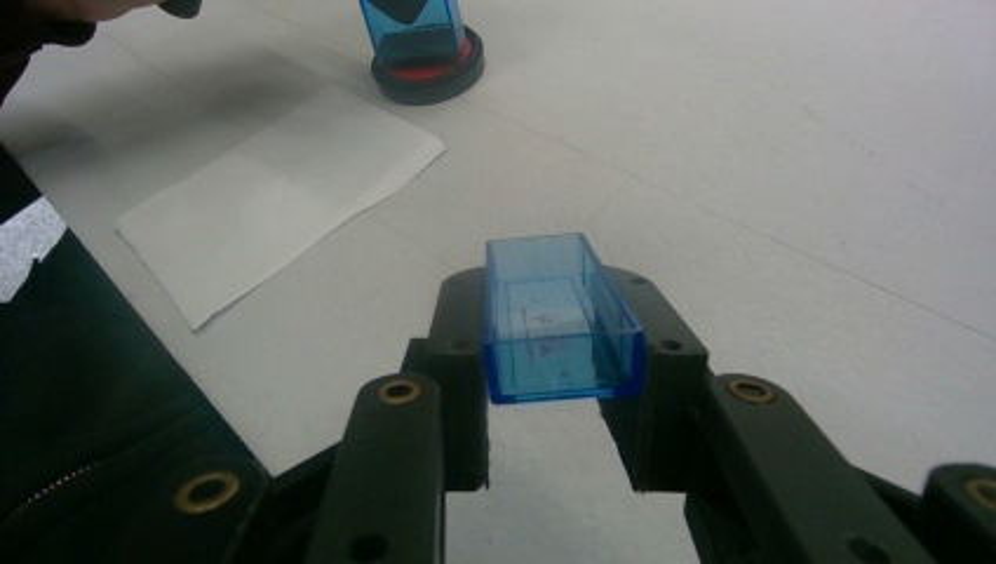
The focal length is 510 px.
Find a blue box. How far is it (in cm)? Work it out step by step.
Location: (412, 27)
Endpoints: (369, 32), (463, 32)
Size in the image = 463 - 369 = 94 px
Real size ~ 5.2 cm
Depth = focal length * real size / size in the image = 510 * 5.2 / 94 = 28.2 cm
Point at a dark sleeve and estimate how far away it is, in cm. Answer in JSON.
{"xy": [27, 31], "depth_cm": 27.6}
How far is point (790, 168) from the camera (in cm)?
23.4
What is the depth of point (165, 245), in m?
0.262
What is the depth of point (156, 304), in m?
0.241
